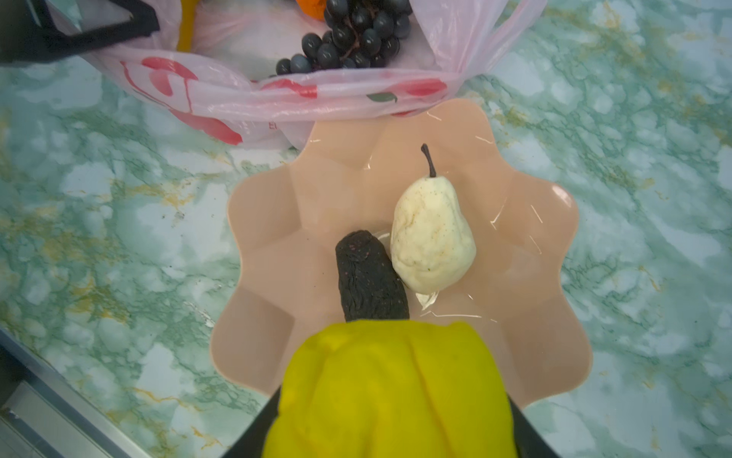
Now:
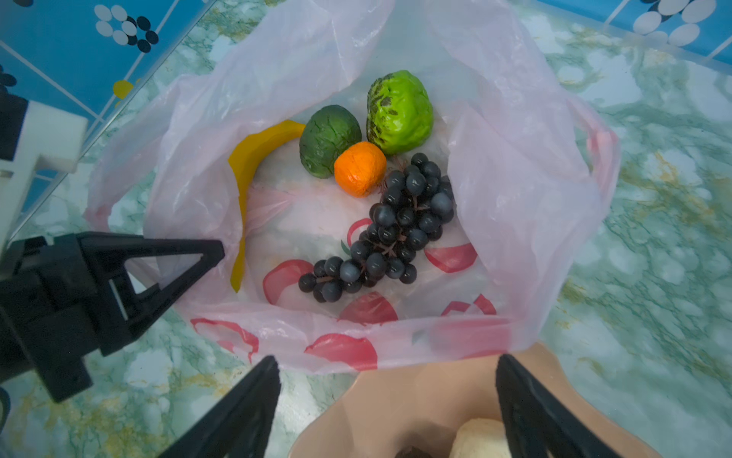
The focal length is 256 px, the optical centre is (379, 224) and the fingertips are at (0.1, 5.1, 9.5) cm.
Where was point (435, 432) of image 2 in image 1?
[382, 230]
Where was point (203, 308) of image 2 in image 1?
[134, 51]
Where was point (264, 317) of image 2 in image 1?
[200, 60]
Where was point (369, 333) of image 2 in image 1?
[311, 77]
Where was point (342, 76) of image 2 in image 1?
out of view
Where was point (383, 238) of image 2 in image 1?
[337, 39]
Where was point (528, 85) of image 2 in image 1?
out of view
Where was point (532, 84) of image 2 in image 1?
out of view
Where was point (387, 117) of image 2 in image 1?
out of view
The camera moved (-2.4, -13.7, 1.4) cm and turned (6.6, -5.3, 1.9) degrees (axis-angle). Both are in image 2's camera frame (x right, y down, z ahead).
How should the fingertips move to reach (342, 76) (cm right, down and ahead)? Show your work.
Match in image 1: out of view, so can't triangulate
Depth by eye: about 20.1 cm
Right of the camera: about -2.9 cm
Down from the camera: about -10.8 cm
Offset = (right, down, depth) - fingertips = (-2.9, -10.8, 20.1) - (0.1, 5.1, 9.5) = (-3.0, -15.9, 10.6) cm
Would closing now pinch that exact spot? no
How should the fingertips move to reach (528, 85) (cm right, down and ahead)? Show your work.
Match in image 1: out of view, so can't triangulate
Depth by eye: about 16.7 cm
Right of the camera: about 9.7 cm
Down from the camera: about -8.4 cm
Offset = (right, down, depth) - fingertips = (9.7, -8.4, 16.7) - (0.1, 5.1, 9.5) = (9.6, -13.5, 7.2) cm
Would closing now pinch that exact spot? no
